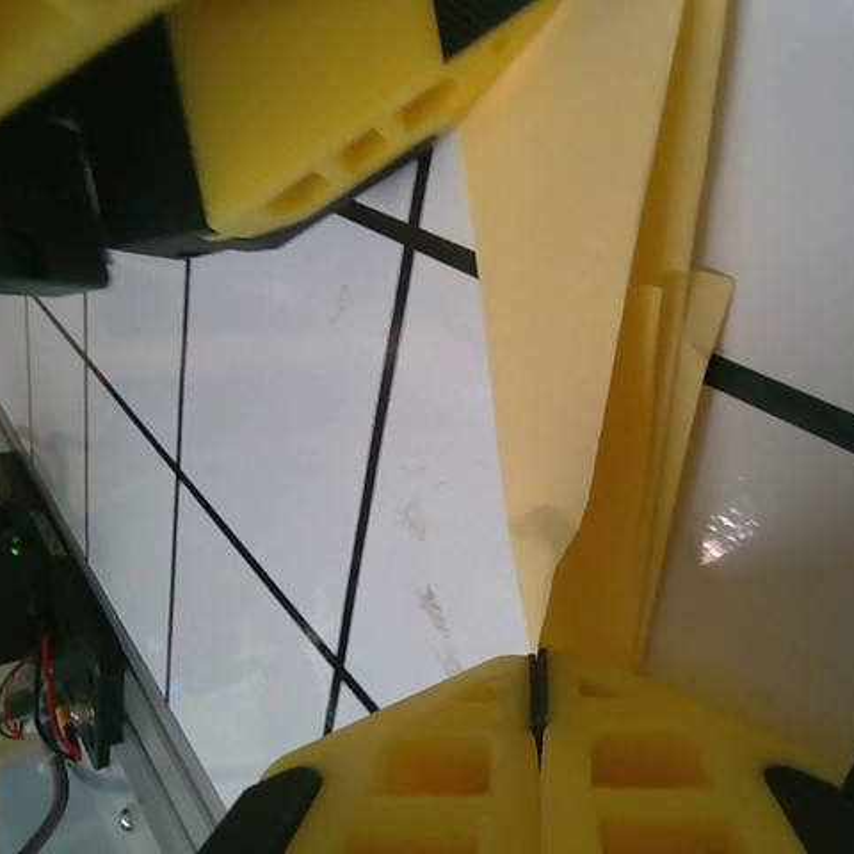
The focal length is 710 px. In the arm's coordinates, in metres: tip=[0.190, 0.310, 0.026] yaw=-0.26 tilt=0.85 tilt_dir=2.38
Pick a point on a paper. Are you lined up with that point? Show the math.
Paper: pixel (582, 321)
Spot straight below the gripper: (597, 666)
Error right in the picture ≈ -0.002 m
Error up in the picture ≈ 0.049 m
Picture right, in the arm's axes = (cos(yaw), sin(yaw)) = (cos(-0.26), sin(-0.26)) = (0.966, -0.257)
Picture up, in the arm's axes = (-sin(yaw), cos(yaw)) = (0.257, 0.966)
Move = error right * picture right + error up * picture up = -0.002 * (0.966, -0.257) + 0.049 * (0.257, 0.966) = (0.011, 0.048) m
New position = tip + move = (0.190, 0.310) + (0.011, 0.048) = (0.201, 0.358) m
Distance to move = sqrt(0.011^2 + 0.048^2) = 0.049 m
Lined up (within 0.02 m)? 0.049 >= 0.02, so no
